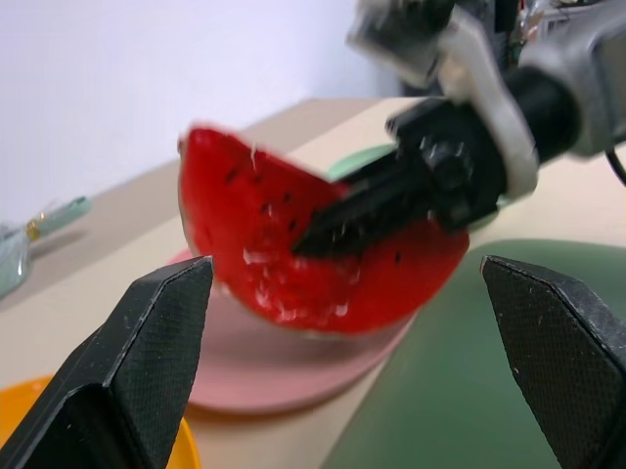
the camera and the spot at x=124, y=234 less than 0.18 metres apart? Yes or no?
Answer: No.
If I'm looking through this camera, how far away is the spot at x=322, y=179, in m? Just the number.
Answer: 0.197
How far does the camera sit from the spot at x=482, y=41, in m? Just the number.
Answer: 0.159
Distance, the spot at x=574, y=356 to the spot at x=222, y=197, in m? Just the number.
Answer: 0.170
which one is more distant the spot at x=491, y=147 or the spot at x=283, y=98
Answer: spot at x=283, y=98
